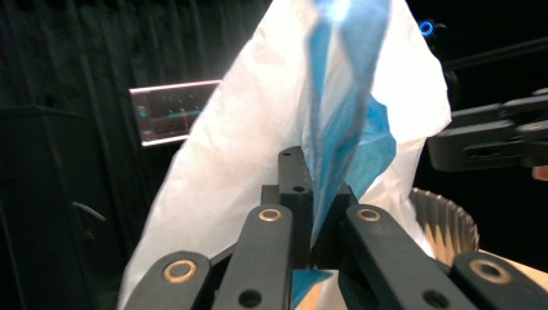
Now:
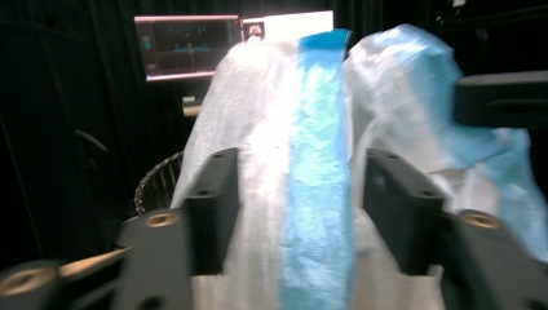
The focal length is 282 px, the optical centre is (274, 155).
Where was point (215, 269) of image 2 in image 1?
on the gripper
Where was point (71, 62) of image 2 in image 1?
[70, 137]
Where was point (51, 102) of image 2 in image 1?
[49, 177]
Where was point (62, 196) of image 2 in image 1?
[57, 274]
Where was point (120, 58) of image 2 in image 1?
[116, 128]
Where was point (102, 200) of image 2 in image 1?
[99, 273]
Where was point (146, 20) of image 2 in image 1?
[141, 91]
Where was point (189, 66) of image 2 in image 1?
[183, 129]
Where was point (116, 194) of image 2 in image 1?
[113, 264]
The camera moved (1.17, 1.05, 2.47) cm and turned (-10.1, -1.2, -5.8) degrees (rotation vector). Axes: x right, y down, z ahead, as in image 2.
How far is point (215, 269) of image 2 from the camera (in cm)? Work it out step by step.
In image 1: it moves with the camera, so can't triangulate
Depth by eye ≈ 8.2 cm
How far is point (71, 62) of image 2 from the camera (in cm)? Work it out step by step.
In image 1: (70, 137)
Lens distortion: small
With the camera's turn undone = (70, 137) rotated by (10.1, 1.2, 5.8) degrees = (78, 66)
Parallax in x = 78 - 71 = 7 px, too small to triangulate
Depth by eye ≈ 132.7 cm
